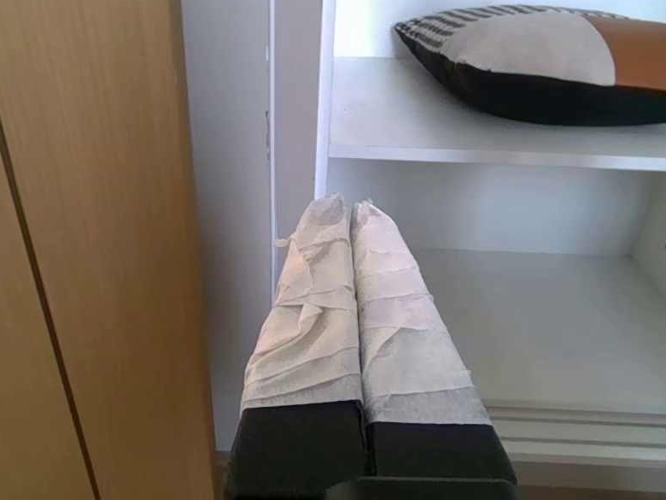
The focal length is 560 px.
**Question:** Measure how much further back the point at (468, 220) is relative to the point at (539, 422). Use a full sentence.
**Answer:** The front-to-back separation from the point at (539, 422) back to the point at (468, 220) is 12.6in.

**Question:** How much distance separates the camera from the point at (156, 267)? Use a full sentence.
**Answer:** In this image, the depth of the point at (156, 267) is roughly 24.2in.

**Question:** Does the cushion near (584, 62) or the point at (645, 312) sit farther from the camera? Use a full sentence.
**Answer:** Of the cushion near (584, 62) and the point at (645, 312), the one farther from the camera is the point at (645, 312).

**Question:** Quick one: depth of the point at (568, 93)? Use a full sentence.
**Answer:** Along the camera's viewing axis, the point at (568, 93) is 28.6in out.

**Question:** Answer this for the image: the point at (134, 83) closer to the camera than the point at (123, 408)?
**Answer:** yes

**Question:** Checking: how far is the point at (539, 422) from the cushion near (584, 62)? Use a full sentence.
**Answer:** A string stretched from the point at (539, 422) to the cushion near (584, 62) would measure 21.9in.

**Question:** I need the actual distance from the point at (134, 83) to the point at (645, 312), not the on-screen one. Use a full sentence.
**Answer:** Measured in 3D, the distance from the point at (134, 83) to the point at (645, 312) is 42.8in.

